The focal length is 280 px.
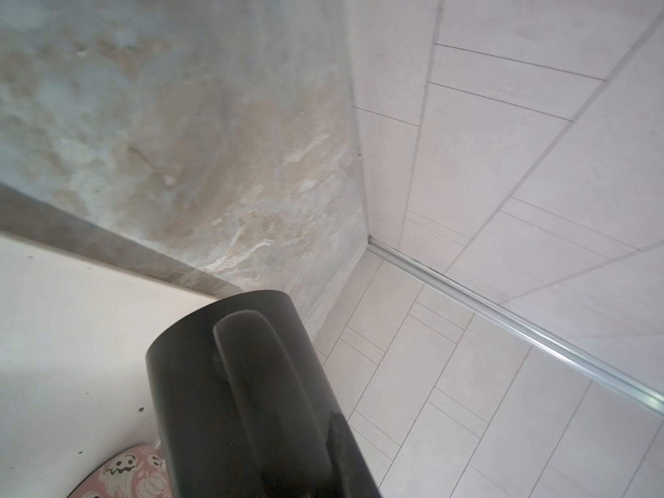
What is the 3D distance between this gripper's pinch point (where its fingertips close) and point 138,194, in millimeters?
141

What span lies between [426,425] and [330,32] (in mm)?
762

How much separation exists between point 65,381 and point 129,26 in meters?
0.183

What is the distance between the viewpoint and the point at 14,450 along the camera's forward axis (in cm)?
13.7

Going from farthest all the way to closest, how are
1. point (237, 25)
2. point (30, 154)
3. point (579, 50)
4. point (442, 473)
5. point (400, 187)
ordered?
point (442, 473)
point (400, 187)
point (579, 50)
point (237, 25)
point (30, 154)

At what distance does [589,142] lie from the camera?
263 millimetres

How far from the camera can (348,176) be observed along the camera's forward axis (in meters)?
0.413

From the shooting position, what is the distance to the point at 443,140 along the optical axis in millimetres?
348

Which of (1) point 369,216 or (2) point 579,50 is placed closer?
(2) point 579,50

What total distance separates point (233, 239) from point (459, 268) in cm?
56.2

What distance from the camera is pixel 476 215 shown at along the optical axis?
0.445 meters

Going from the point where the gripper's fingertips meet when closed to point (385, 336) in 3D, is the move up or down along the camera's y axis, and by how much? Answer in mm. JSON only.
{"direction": "down", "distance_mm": 166}

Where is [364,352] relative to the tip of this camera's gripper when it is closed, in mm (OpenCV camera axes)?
(96, 208, 656)

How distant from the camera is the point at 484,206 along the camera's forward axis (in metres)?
0.416

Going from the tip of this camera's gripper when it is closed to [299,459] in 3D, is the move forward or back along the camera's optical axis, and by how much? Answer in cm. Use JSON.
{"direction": "back", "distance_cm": 2.6}

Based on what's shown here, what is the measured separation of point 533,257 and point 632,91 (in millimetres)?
281

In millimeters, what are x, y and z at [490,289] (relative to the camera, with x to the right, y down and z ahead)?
(350, 87, 660)

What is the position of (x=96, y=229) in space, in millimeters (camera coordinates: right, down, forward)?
(-123, -10, 134)

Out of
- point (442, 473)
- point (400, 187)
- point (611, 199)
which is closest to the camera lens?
point (611, 199)

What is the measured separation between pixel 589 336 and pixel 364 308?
44.9 cm

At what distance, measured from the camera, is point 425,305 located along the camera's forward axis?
757 millimetres

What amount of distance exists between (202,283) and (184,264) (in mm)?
32

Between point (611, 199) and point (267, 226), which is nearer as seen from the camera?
point (267, 226)

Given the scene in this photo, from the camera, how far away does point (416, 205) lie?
0.515 m

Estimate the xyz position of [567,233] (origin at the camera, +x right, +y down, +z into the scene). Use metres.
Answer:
(0.283, -0.016, 0.372)

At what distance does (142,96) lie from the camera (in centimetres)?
13.0

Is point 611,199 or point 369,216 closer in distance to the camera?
point 611,199
